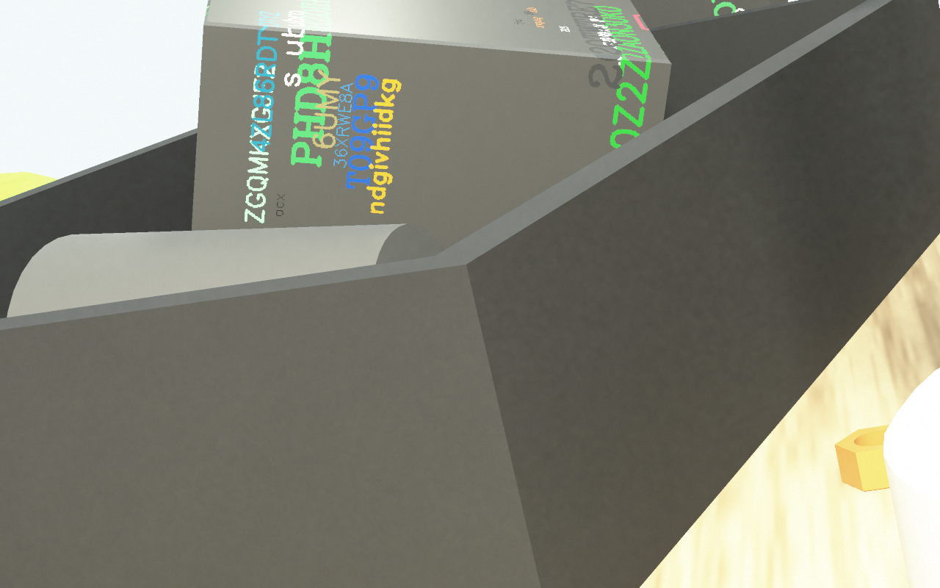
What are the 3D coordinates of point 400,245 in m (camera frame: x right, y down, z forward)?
(-0.016, -0.012, 0.482)

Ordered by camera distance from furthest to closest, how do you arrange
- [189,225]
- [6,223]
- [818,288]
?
[189,225] → [6,223] → [818,288]

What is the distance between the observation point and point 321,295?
352mm

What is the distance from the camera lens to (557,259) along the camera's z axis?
37.2 centimetres

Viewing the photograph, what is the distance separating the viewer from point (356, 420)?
14.00 inches

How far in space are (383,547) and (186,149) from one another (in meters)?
0.373

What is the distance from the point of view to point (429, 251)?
1.623 ft

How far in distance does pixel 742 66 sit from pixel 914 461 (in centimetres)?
39.1

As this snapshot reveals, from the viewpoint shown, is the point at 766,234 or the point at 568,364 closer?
the point at 568,364

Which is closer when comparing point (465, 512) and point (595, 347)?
point (465, 512)

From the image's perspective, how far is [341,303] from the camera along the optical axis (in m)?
0.351

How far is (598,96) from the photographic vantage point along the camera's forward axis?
1.746 feet

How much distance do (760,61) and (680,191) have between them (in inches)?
10.60

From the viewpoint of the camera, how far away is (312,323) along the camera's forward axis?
0.354 m

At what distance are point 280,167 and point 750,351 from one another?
14.2cm

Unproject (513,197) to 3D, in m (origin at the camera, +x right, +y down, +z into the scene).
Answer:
(0.012, -0.026, 0.541)

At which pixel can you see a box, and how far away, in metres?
(412, 107), 0.529 metres

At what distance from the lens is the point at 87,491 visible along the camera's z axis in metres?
0.385
